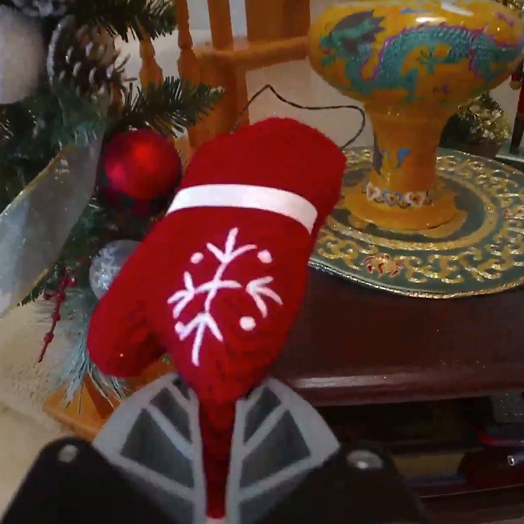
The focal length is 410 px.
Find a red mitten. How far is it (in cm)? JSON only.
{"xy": [212, 290], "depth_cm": 10.3}
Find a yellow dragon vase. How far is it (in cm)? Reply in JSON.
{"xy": [420, 46], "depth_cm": 21.8}
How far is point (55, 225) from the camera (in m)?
0.346
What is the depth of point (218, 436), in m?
0.099
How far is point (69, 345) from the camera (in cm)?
48.8
